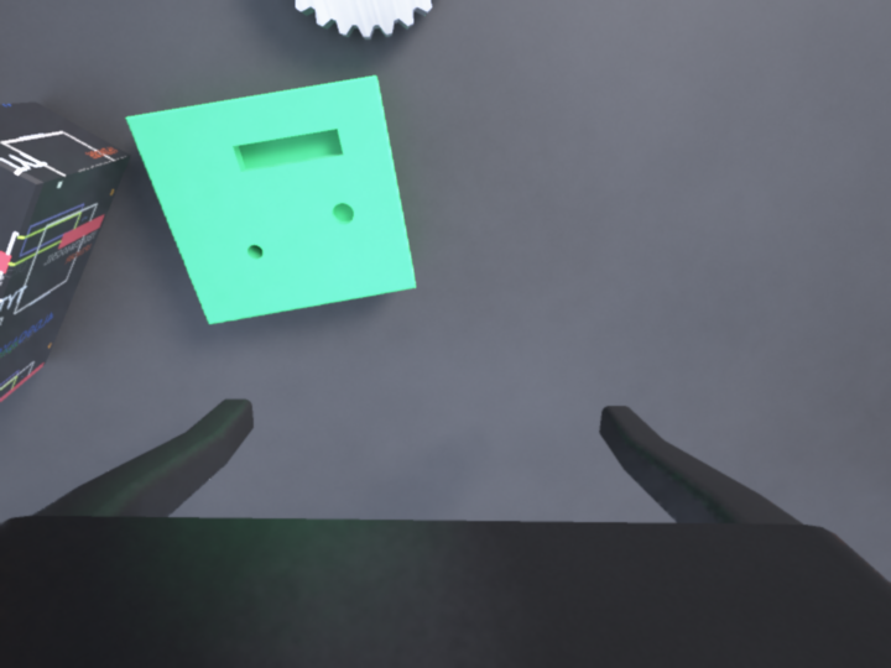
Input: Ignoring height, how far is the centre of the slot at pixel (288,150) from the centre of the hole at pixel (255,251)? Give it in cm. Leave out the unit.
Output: 2.9
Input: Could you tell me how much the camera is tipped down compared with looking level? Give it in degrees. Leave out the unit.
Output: 63
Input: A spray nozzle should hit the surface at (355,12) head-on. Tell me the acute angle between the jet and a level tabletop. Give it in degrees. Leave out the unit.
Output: 90
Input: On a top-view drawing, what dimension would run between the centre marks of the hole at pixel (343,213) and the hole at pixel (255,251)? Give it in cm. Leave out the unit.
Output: 2.7
